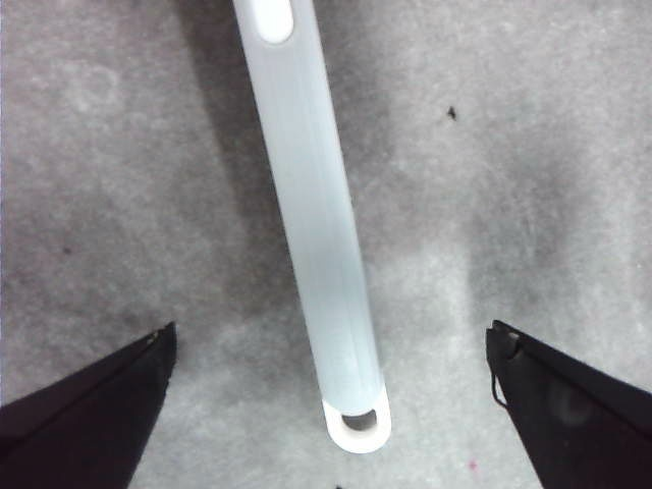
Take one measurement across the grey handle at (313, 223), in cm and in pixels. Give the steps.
Physical span ≈ 1.9 cm
Endpoints: (285, 230), (353, 215)
Span in pixels = sqrt((353 - 285)^2 + (230 - 215)^2) = 70 px
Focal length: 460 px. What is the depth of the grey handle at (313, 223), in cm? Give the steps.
Distance from the camera = focal length * physical span / span in pixels = 460 * 1.9 / 70 = 12.5 cm
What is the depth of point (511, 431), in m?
0.150
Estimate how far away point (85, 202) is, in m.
0.136
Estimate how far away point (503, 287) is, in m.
0.145
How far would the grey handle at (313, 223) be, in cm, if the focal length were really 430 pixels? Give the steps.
Distance from the camera = focal length * physical span / span in pixels = 430 * 1.9 / 70 = 11.7 cm
